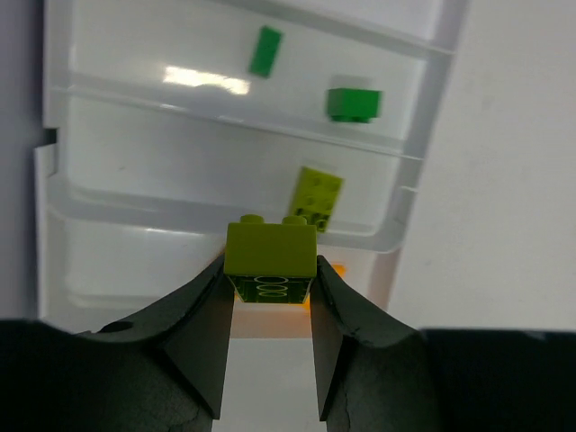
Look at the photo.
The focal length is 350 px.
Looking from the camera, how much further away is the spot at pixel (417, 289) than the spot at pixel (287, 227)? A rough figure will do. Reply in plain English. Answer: From the viewpoint, the spot at pixel (417, 289) is farther than the spot at pixel (287, 227) by approximately 24 cm.
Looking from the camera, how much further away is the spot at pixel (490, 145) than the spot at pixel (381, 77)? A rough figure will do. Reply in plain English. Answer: From the viewpoint, the spot at pixel (490, 145) is farther than the spot at pixel (381, 77) by approximately 5 cm.
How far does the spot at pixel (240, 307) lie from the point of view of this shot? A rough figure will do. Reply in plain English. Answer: The spot at pixel (240, 307) appears at a camera distance of 31 cm.
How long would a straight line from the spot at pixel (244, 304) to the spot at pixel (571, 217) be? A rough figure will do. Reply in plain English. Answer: In the real scene, the spot at pixel (244, 304) and the spot at pixel (571, 217) are separated by 36 cm, point to point.
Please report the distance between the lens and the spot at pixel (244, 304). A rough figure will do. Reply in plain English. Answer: The range from the camera to the spot at pixel (244, 304) is 32 cm.
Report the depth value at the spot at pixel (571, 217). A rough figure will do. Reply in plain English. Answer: Relative to the camera, the spot at pixel (571, 217) sits at a depth of 38 cm.
